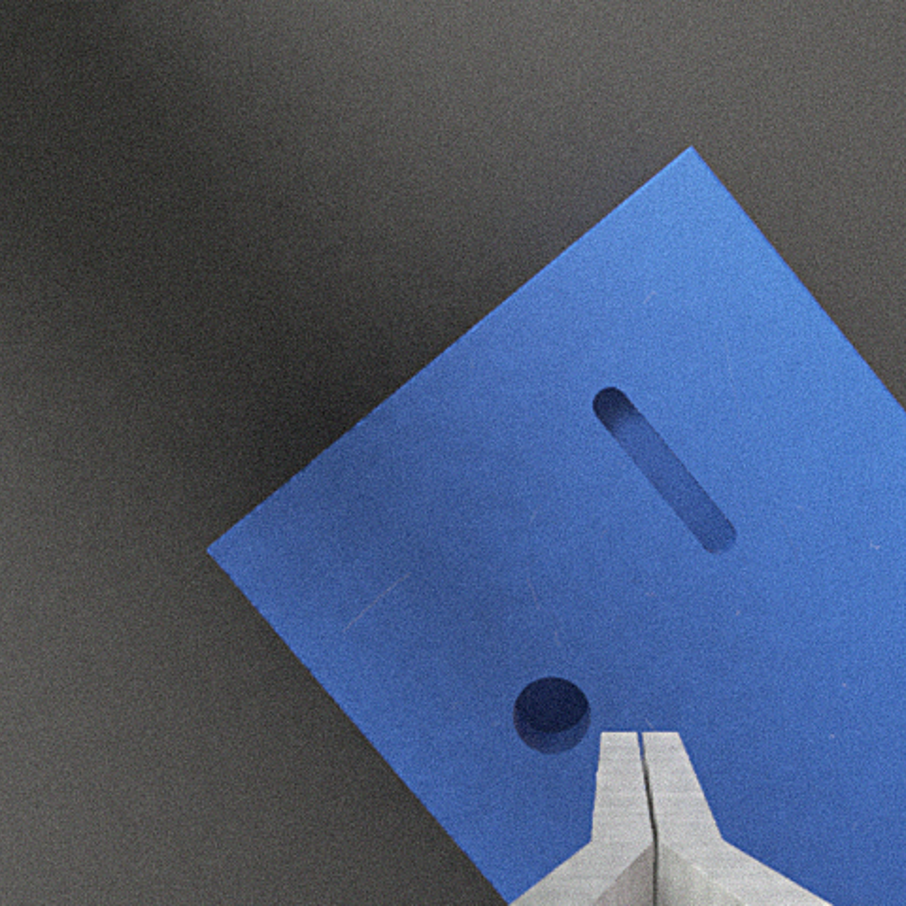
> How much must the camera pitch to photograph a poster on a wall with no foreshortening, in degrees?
84
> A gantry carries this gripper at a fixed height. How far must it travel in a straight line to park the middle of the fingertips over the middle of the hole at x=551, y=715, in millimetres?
13
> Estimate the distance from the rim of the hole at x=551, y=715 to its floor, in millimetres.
12
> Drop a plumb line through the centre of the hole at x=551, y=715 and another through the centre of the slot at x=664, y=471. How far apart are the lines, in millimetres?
46
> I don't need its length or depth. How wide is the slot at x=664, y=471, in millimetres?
6
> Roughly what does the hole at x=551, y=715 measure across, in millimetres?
13
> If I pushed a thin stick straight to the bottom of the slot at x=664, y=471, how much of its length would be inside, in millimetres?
6
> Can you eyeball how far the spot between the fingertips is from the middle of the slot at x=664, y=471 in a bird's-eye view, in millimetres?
36
